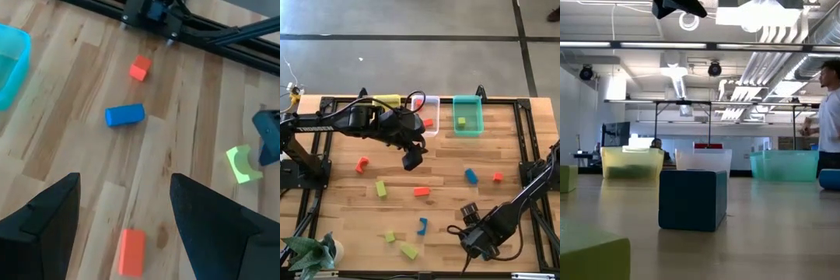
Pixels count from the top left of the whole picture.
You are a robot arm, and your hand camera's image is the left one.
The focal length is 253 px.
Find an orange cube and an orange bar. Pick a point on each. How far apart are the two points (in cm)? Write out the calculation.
Orange cube: pixel (140, 68), depth ≈ 46.0 cm
Orange bar: pixel (130, 250), depth ≈ 35.3 cm
Gap in the image plane ≈ 28.9 cm
Depth gap = 46.0 - 35.3 = 10.7 cm
Total distance = √(gap in the image plane² + depth gap²) = √(28.9² + 10.7²) = 30.8 cm
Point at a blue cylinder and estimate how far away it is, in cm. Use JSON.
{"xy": [123, 115], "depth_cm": 42.0}
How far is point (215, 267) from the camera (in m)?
0.073
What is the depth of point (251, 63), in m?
0.539
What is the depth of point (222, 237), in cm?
6.9
